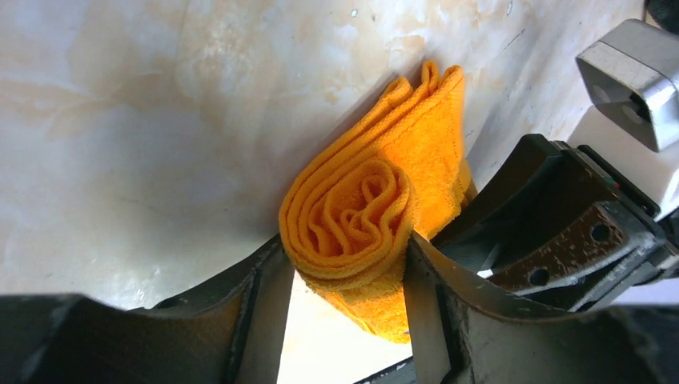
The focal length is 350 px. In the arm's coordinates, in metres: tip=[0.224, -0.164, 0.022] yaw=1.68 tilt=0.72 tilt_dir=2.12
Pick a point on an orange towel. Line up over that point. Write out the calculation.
Orange towel: at (383, 187)
Going straight down, the gripper lands at: (345, 236)
Error right in the image ≈ 0.010 m
Error up in the image ≈ 0.027 m
Image right, in the arm's axes = (cos(yaw), sin(yaw)) = (cos(1.68), sin(1.68)) = (-0.109, 0.994)
Image up, in the arm's axes = (-sin(yaw), cos(yaw)) = (-0.994, -0.109)
Move = error right × image right + error up × image up = 0.010 × (-0.109, 0.994) + 0.027 × (-0.994, -0.109) = (-0.028, 0.007) m
Goal = tip + move = (0.224, -0.164) + (-0.028, 0.007) = (0.196, -0.157) m
Distance to move = √((-0.028)² + 0.007²) = 0.029 m
Already lined up (within 0.02 m)? 0.029 ≥ 0.02, so no
